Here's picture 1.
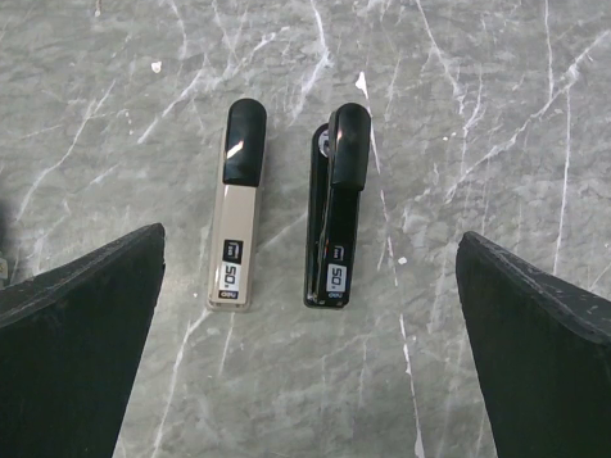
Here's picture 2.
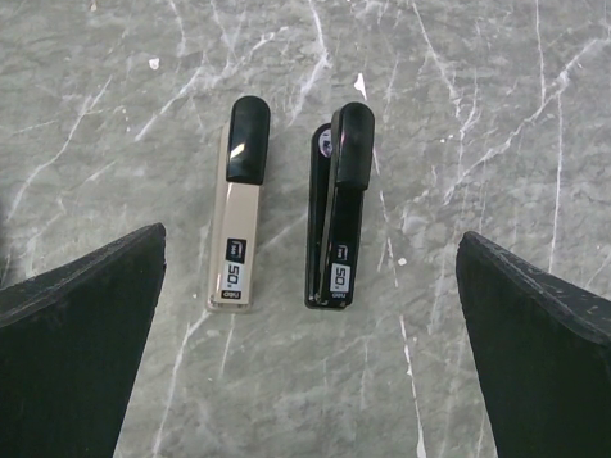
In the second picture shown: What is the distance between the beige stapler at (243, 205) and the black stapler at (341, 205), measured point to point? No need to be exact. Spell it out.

sixty-nine millimetres

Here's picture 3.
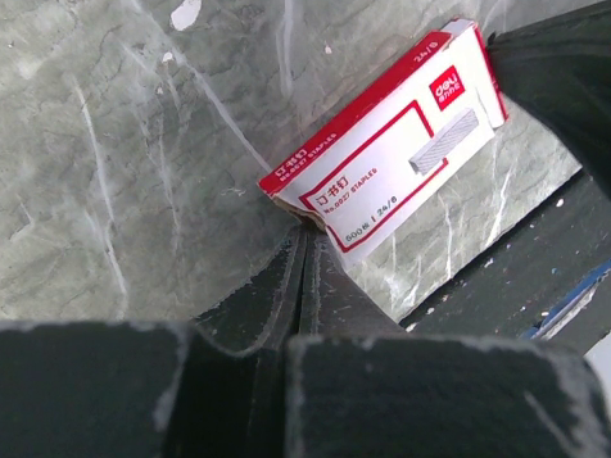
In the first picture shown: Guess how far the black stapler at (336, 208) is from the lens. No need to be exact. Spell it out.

three hundred sixty millimetres

